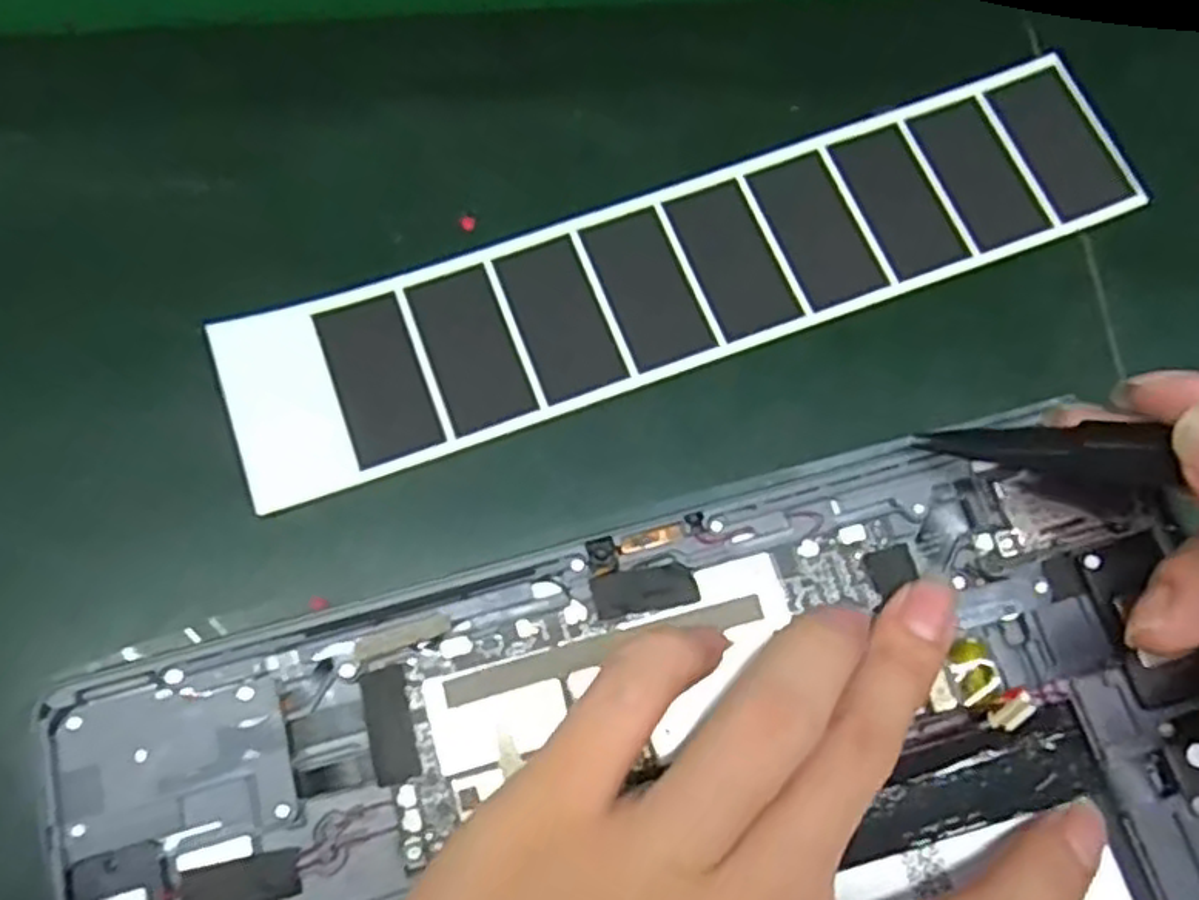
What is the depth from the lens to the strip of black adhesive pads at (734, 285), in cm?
26.3
